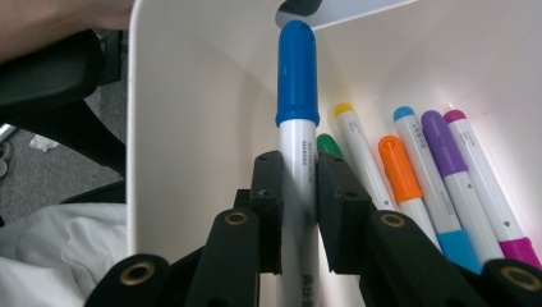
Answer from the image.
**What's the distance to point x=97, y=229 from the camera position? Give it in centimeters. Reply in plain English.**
Point x=97, y=229 lies at roughly 31.9 cm from the camera.

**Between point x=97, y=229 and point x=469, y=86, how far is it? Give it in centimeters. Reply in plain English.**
In the real scene, point x=469, y=86 and point x=97, y=229 are separated by 38.4 cm, point to point.

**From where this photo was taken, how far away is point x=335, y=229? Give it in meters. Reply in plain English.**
Point x=335, y=229 is at a depth of 0.075 m.

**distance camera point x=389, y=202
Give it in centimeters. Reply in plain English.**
Point x=389, y=202 is at a depth of 18.0 cm.

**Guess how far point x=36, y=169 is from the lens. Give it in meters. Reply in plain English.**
Seen from the camera, point x=36, y=169 lies at a depth of 1.081 m.

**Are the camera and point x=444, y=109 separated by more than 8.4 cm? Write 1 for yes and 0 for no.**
1

